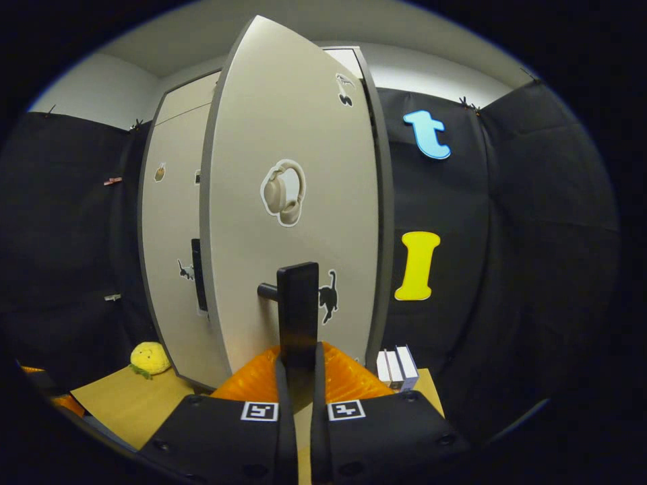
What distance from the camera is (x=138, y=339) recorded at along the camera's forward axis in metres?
0.813

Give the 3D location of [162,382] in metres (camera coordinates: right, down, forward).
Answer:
(-0.592, 0.611, 0.474)

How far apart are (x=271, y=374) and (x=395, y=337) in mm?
884

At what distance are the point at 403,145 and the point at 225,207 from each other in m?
0.817

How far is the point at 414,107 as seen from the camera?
0.687 meters

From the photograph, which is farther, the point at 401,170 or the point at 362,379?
the point at 401,170

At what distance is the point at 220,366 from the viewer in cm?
38.5

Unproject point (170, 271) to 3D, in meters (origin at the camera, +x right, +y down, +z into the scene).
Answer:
(-0.312, 0.068, 0.359)

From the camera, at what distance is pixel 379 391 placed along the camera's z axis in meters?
0.080

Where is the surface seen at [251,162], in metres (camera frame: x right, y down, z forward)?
(-0.047, -0.062, 0.131)

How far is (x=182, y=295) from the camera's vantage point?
0.363 m

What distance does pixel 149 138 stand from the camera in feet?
1.101

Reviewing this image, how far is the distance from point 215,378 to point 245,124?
0.603 meters

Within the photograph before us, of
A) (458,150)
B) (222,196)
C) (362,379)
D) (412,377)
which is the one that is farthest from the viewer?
(458,150)

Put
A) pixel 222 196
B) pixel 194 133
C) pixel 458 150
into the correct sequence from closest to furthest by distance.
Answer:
pixel 222 196, pixel 194 133, pixel 458 150

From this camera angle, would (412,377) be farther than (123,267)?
No

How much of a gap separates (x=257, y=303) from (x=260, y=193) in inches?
3.37

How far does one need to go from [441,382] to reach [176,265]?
1.325 metres

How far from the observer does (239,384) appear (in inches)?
3.19

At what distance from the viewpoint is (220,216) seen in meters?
0.119

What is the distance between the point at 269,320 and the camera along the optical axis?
144mm

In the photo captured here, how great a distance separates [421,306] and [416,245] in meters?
0.290
